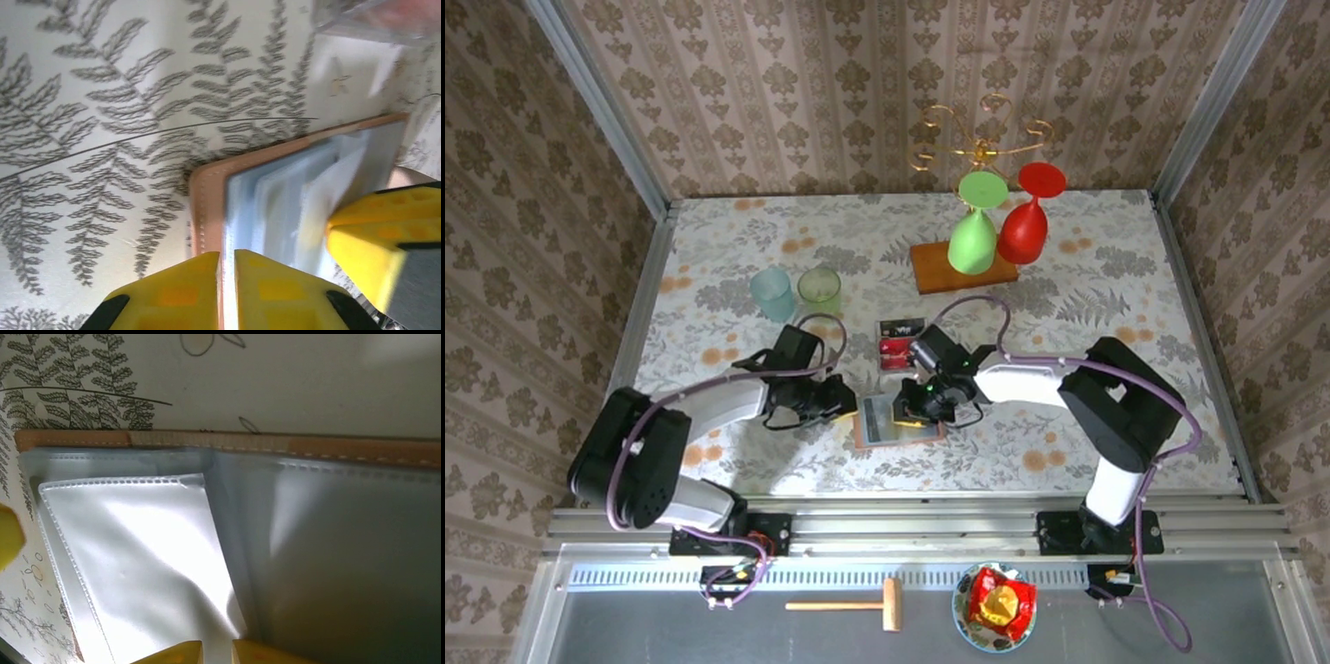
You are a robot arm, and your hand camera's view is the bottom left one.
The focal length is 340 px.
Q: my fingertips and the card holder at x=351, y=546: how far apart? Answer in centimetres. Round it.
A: That's about 5 cm.
